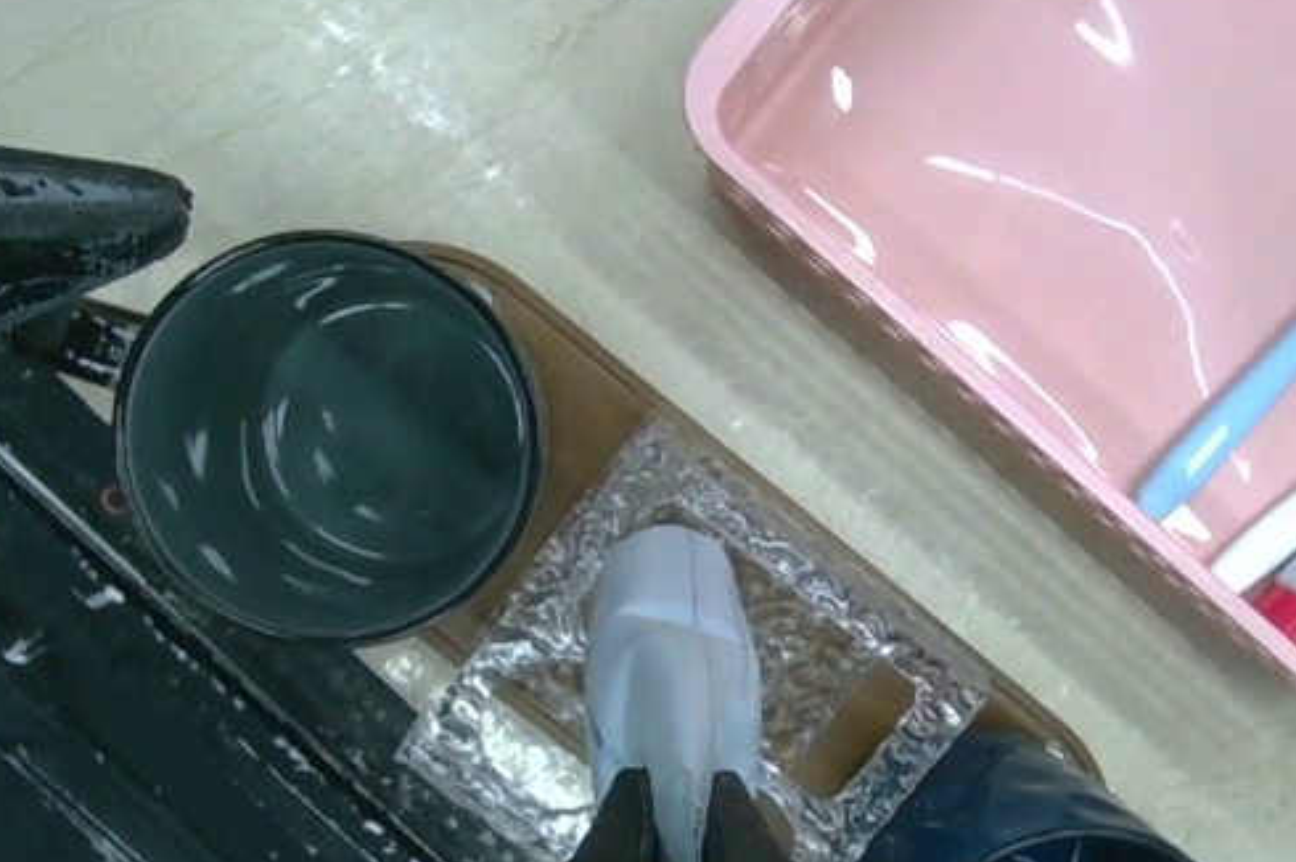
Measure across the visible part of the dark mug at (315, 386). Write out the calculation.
Physical size ~ 9.0 cm
Edge pixels: (284, 232), (367, 645)
Size in pixels = sqrt((367 - 284)**2 + (645 - 232)**2) = 421 px
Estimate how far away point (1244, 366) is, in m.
0.370
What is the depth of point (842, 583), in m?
0.264
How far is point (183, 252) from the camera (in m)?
0.350
